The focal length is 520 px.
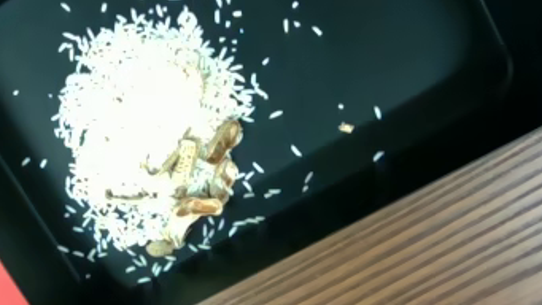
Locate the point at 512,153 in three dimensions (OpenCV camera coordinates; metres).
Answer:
(0.117, 0.001, 0.279)

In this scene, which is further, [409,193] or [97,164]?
[97,164]

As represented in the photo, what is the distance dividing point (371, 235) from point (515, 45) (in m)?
0.112

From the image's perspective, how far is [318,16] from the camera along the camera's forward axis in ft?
0.850

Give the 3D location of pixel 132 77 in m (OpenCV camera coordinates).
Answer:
(-0.070, -0.038, 0.254)

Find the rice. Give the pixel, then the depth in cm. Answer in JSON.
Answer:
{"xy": [142, 131], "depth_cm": 25.6}

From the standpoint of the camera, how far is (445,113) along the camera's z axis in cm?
27.1

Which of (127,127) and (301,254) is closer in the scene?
(127,127)

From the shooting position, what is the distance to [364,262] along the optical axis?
11.20 inches

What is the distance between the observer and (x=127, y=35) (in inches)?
9.95

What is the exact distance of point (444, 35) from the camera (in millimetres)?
265

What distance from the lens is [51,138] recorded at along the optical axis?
260 millimetres

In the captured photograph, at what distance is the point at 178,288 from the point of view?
265 mm

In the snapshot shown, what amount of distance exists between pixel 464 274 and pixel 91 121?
0.211m

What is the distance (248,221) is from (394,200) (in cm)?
7.6

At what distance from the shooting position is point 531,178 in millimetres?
282

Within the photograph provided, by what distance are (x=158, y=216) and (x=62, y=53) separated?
0.099m

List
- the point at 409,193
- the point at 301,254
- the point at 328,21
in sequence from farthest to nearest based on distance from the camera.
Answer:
1. the point at 301,254
2. the point at 328,21
3. the point at 409,193
